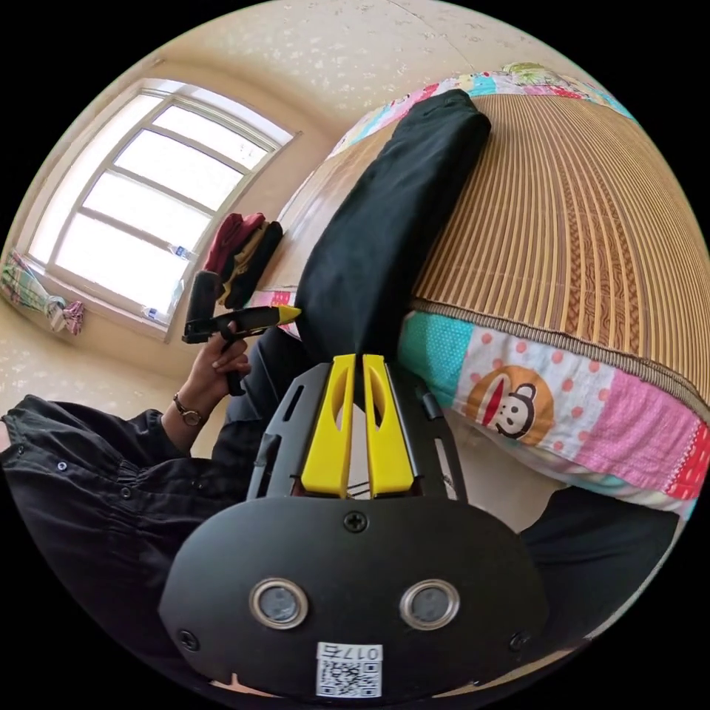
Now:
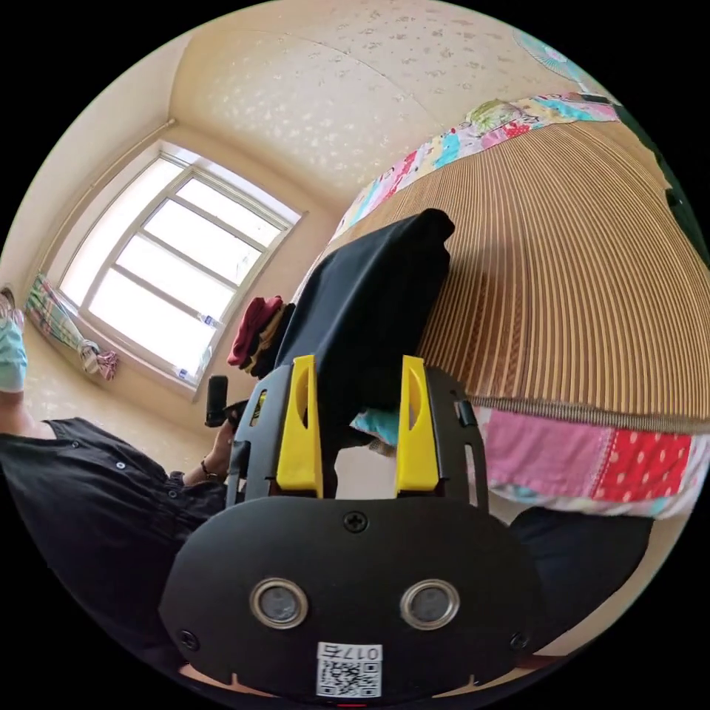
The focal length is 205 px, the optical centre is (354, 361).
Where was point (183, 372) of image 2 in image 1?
[153, 311]
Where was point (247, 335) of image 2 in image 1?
[219, 258]
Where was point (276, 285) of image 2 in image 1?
[258, 207]
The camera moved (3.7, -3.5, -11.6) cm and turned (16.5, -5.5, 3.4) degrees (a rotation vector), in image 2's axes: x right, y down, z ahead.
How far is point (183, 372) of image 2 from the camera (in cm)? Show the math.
Same point in image 1: (153, 311)
Lens distortion: too large to triangulate
Depth by eye ≈ 127.3 cm
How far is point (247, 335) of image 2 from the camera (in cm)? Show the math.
Same point in image 1: (219, 258)
Lens distortion: too large to triangulate
Depth by eye ≈ 76.5 cm
